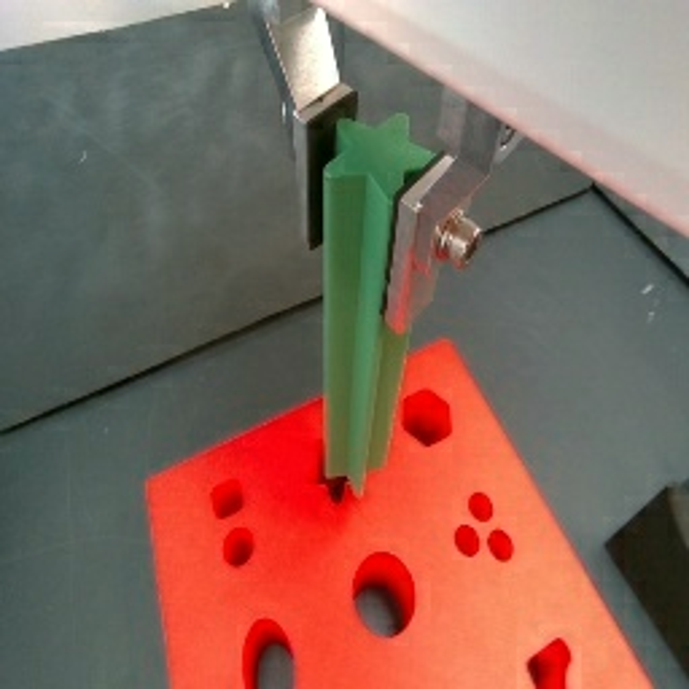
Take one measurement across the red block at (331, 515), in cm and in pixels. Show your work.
Real span: about 24.7 cm
Opposite edges: (152, 515), (550, 515)
Span in pixels = 550 - 152 = 398 px
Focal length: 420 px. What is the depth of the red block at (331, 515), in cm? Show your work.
Distance from the camera = focal length * real span / span in pixels = 420 * 24.7 / 398 = 26.1 cm
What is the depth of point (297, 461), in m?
0.278
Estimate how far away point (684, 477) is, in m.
0.327
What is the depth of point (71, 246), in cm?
33.6
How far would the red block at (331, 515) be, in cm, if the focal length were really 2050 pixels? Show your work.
Distance from the camera = focal length * real span / span in pixels = 2050 * 24.7 / 398 = 127.2 cm
